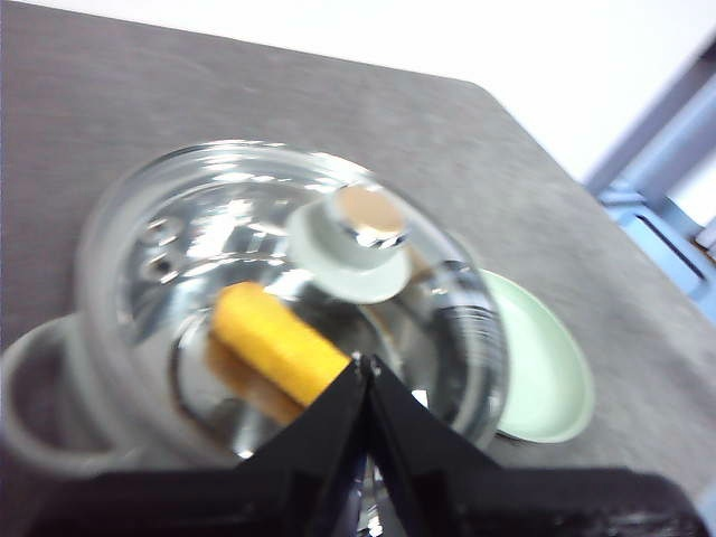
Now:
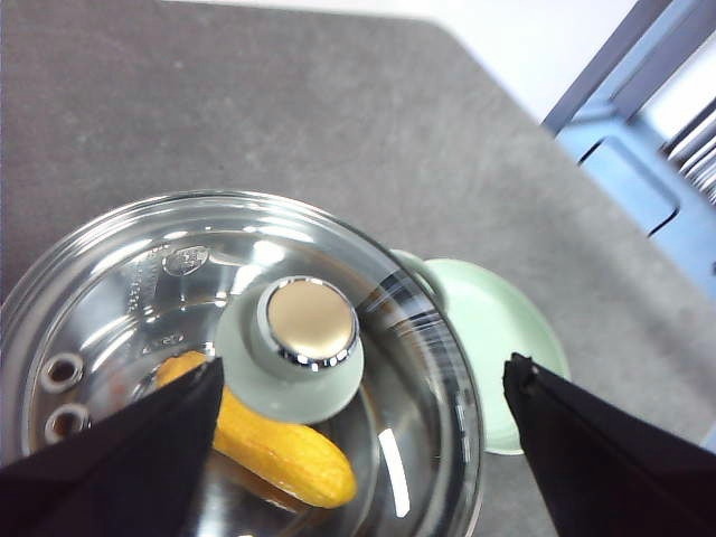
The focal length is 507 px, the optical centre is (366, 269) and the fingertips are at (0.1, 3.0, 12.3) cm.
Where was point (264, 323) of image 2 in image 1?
[332, 214]
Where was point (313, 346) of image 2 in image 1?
[371, 227]
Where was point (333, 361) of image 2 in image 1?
[384, 245]
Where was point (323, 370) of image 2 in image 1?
[376, 252]
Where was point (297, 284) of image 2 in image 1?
[359, 191]
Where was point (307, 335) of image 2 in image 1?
[365, 222]
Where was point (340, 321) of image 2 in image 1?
[392, 218]
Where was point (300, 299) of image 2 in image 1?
[361, 198]
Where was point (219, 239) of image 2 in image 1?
[291, 196]
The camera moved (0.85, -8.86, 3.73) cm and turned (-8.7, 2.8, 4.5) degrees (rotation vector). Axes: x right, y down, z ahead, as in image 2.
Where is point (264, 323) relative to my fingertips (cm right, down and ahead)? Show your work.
In image 1: (332, 214)
Lens distortion: small
With the camera's turn undone = (332, 214) rotated by (8.7, -2.8, -4.5) degrees = (298, 138)
Parallax in y = 138 - 323 = -185 px
Pixels from centre = 138 - 269 = -131 px
Depth = (focal length × move down - pixels from centre × move ahead) / parallax = (507 × (-8.86) - (-131) × 3.73) / (-185) = (-4492.02 - (-488.63)) / (-185) = -4003.39 / (-185) = 21.6 cm
Right of the camera = (x - centre x) × depth / focal length = (264 - 366) × 21.6 / 507 = -4.3 cm
Down from the camera = (y - centre y) × depth / focal length = (323 - 269) × 21.6 / 507 = 2.3 cm
From the fingertips = (right, down, depth) - fingertips = (-4.3, 2.3, 21.6) - (0.1, 3.0, 12.3) = (-4.4, -0.7, 9.3) cm
Would closing now pinch that exact spot? no
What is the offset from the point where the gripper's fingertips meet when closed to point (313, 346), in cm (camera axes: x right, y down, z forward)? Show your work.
In image 1: (371, 227)
Lens distortion: small
With the camera's turn undone = (371, 227) rotated by (8.7, -2.8, -4.5) degrees = (340, 149)
Parallax in y = 149 - 346 = -197 px
Pixels from centre = 149 - 269 = -120 px
Depth = (focal length × move down - pixels from centre × move ahead) / parallax = (507 × (-8.86) - (-120) × 3.73) / (-197) = (-4492.02 - (-447.6)) / (-197) = -4044.42 / (-197) = 20.5 cm
Right of the camera = (x - centre x) × depth / focal length = (313 - 366) × 20.5 / 507 = -2.1 cm
Down from the camera = (y - centre y) × depth / focal length = (346 - 269) × 20.5 / 507 = 3.1 cm
From the fingertips = (right, down, depth) - fingertips = (-2.1, 3.1, 20.5) - (0.1, 3.0, 12.3) = (-2.2, 0.1, 8.2) cm
Would closing now pinch that exact spot? no
